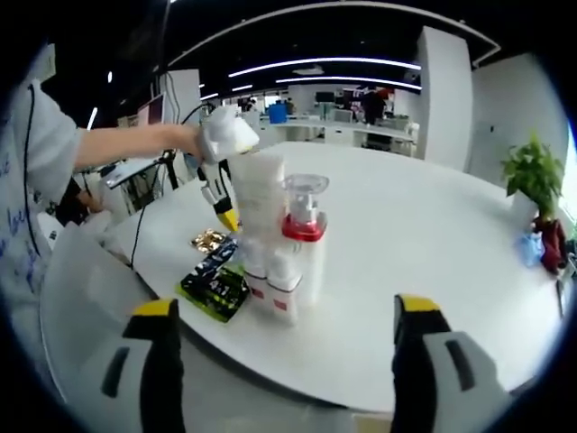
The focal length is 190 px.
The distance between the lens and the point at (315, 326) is 20.1 cm.
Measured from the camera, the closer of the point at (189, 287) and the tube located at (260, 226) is the tube located at (260, 226).
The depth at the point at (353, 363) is 15.2 cm.
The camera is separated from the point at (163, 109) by 49.3 cm.
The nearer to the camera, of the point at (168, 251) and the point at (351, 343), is the point at (351, 343).
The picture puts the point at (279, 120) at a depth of 271.2 cm.
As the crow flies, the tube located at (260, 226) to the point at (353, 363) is 18.4 cm.
